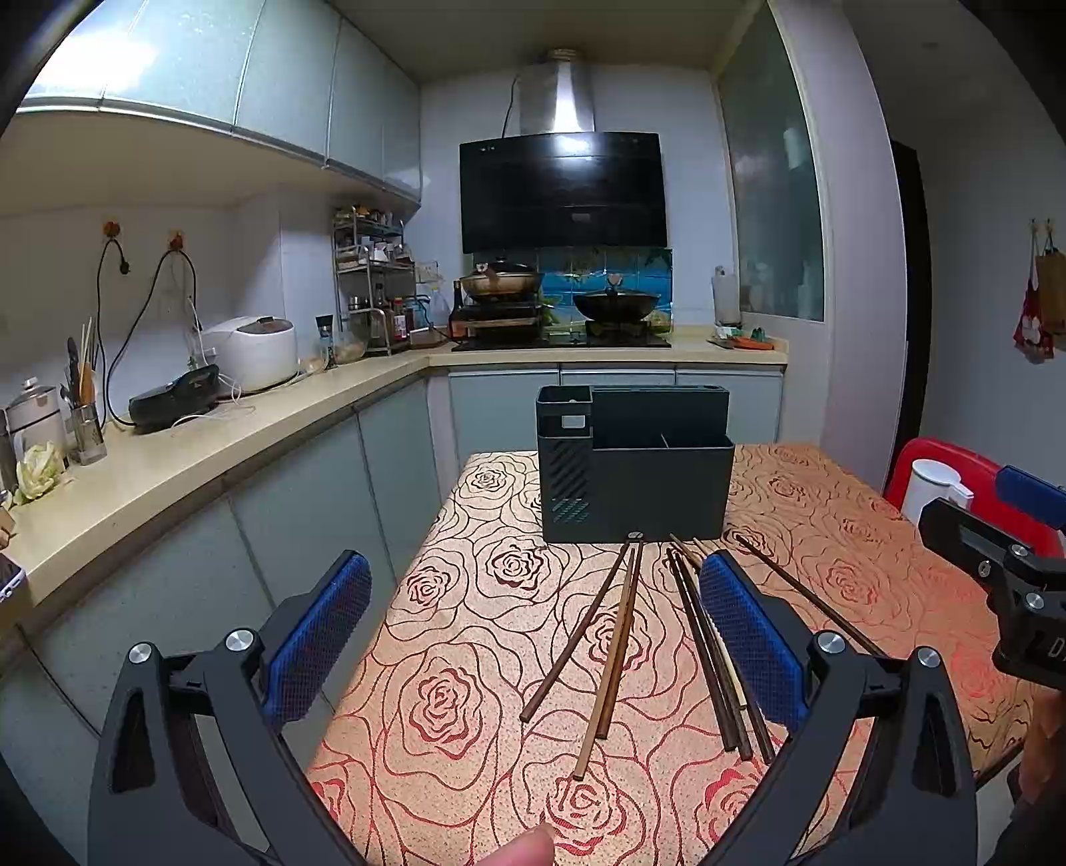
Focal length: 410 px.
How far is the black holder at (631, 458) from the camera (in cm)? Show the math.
True size ≈ 15.9 cm
Edges: (635, 386), (635, 531)
Size in the image = 531 − 386 = 145 px
Distance = focal length × true size ÷ size in the image = 410 × 15.9 ÷ 145 = 45.0 cm
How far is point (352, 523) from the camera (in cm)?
89.4
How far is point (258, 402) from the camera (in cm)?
82.8
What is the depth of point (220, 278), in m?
1.02
